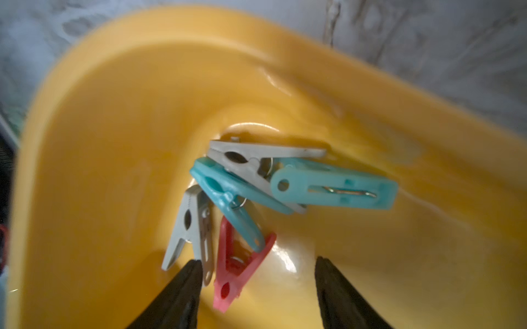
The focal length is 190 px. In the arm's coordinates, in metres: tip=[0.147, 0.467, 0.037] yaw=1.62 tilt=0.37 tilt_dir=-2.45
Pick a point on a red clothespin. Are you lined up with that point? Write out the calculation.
Red clothespin: at (235, 272)
Going straight down, the gripper lands at: (263, 260)
Error right in the picture ≈ -0.015 m
Error up in the picture ≈ -0.006 m
Picture right, in the arm's axes = (cos(yaw), sin(yaw)) = (cos(1.62), sin(1.62)) = (-0.049, 0.999)
Picture up, in the arm's axes = (-sin(yaw), cos(yaw)) = (-0.999, -0.049)
Move = error right × picture right + error up × picture up = -0.015 × (-0.049, 0.999) + (-0.006) × (-0.999, -0.049) = (0.007, -0.015) m
Goal = tip + move = (0.147, 0.467) + (0.007, -0.015) = (0.154, 0.452) m
Length of the move = √(0.007² + (-0.015)²) = 0.017 m
Lined up (within 0.02 m)? 0.017 < 0.02, so yes
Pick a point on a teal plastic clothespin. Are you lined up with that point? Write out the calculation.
Teal plastic clothespin: at (308, 182)
Going straight down, the gripper lands at: (263, 260)
Error right in the picture ≈ 0.021 m
Error up in the picture ≈ 0.046 m
Picture right, in the arm's axes = (cos(yaw), sin(yaw)) = (cos(1.62), sin(1.62)) = (-0.049, 0.999)
Picture up, in the arm's axes = (-sin(yaw), cos(yaw)) = (-0.999, -0.049)
Move = error right × picture right + error up × picture up = 0.021 × (-0.049, 0.999) + 0.046 × (-0.999, -0.049) = (-0.047, 0.019) m
Goal = tip + move = (0.147, 0.467) + (-0.047, 0.019) = (0.100, 0.486) m
Length of the move = √((-0.047)² + 0.019²) = 0.051 m
Lined up (within 0.02 m)? 0.051 ≥ 0.02, so no
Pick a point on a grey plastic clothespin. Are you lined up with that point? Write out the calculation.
Grey plastic clothespin: at (191, 230)
Going straight down, the gripper lands at: (263, 260)
Error right in the picture ≈ -0.039 m
Error up in the picture ≈ 0.015 m
Picture right, in the arm's axes = (cos(yaw), sin(yaw)) = (cos(1.62), sin(1.62)) = (-0.049, 0.999)
Picture up, in the arm's axes = (-sin(yaw), cos(yaw)) = (-0.999, -0.049)
Move = error right × picture right + error up × picture up = -0.039 × (-0.049, 0.999) + 0.015 × (-0.999, -0.049) = (-0.013, -0.040) m
Goal = tip + move = (0.147, 0.467) + (-0.013, -0.040) = (0.134, 0.427) m
Length of the move = √((-0.013)² + (-0.040)²) = 0.042 m
Lined up (within 0.02 m)? 0.042 ≥ 0.02, so no
